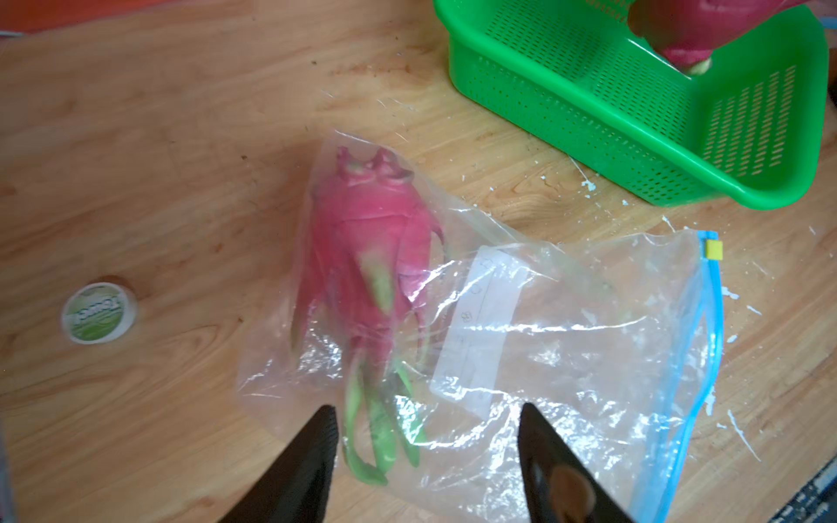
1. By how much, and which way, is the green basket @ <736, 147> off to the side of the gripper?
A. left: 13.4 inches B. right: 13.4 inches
B.
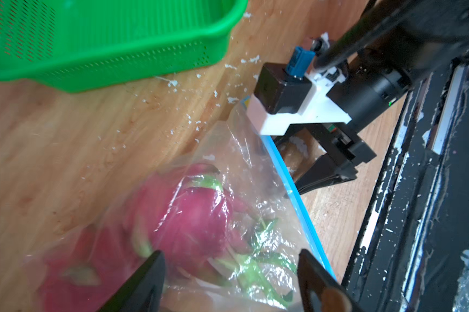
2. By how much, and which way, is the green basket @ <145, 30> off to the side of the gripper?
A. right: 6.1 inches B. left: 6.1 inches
B.
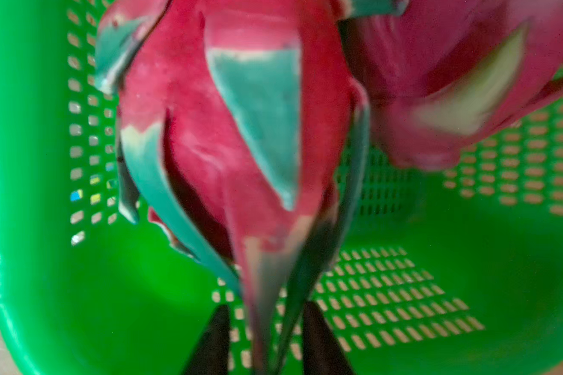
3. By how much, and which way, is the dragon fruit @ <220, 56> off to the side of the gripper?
Left: 0.5 inches
